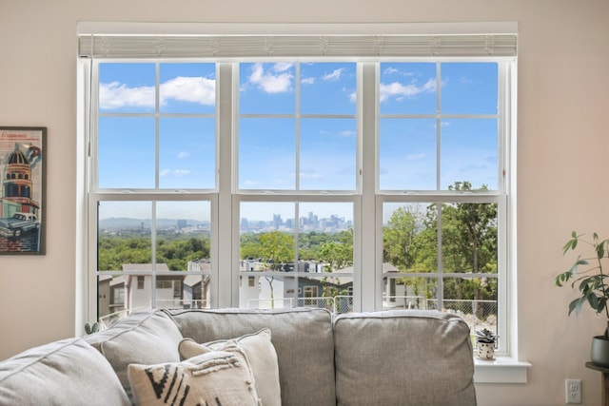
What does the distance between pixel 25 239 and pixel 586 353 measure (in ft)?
9.89

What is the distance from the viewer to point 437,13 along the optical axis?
285cm

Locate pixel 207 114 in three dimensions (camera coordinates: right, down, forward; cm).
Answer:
(-53, -49, 295)

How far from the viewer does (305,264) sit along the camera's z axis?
9.66 feet

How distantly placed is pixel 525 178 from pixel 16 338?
111 inches

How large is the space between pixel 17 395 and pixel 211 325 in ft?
3.52

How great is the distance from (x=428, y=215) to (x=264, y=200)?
0.91m

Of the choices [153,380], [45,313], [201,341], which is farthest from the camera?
[45,313]

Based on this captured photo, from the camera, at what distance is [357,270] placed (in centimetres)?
294

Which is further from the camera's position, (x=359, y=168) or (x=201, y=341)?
(x=359, y=168)

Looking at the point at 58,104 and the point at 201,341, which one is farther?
the point at 58,104

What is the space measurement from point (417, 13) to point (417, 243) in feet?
4.07

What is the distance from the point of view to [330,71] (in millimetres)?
2967

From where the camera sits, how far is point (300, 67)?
9.73 feet

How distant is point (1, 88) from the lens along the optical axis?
2.82 m

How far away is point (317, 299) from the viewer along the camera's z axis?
295cm

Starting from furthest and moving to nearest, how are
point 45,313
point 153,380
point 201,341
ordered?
point 45,313 → point 201,341 → point 153,380

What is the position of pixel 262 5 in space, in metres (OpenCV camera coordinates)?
(-0.23, -1.06, 2.86)

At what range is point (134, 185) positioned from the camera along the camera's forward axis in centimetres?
295

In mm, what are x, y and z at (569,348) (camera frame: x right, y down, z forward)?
(1395, 767, 2811)

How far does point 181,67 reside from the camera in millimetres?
2961

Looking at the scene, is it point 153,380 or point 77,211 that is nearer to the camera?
point 153,380

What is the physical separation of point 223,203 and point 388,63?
47.5 inches
